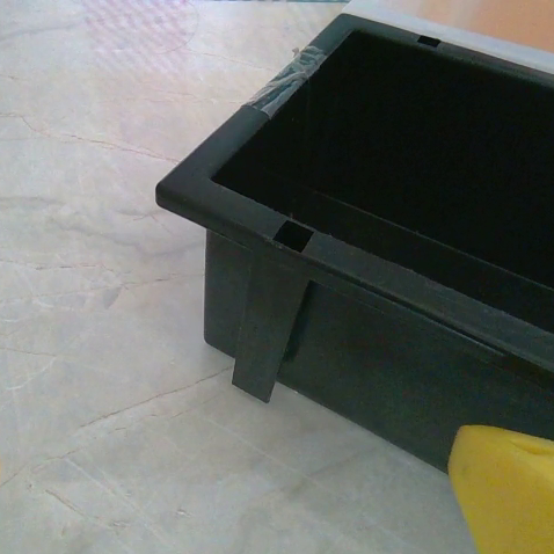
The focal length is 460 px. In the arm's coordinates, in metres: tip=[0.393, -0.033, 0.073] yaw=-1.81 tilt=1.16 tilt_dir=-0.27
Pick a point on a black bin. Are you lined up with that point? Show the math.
Black bin: at (412, 232)
Going straight down, the gripper lands at: (212, 516)
Offset right in the image ≈ 0.090 m
Offset up in the image ≈ 0.116 m
Image right, in the arm's axes = (cos(yaw), sin(yaw)) = (cos(-1.81), sin(-1.81)) = (-0.237, -0.972)
Image up, in the arm's axes = (-sin(yaw), cos(yaw)) = (0.972, -0.237)
Move = offset right × image right + offset up × image up = 0.090 × (-0.237, -0.972) + 0.116 × (0.972, -0.237) = (0.091, -0.115) m
New position = tip + move = (0.393, -0.033) + (0.091, -0.115) = (0.484, -0.148) m
Length of the move = √(0.091² + (-0.115)²) = 0.147 m
Lined up (within 0.02 m)? 0.147 ≥ 0.02, so no
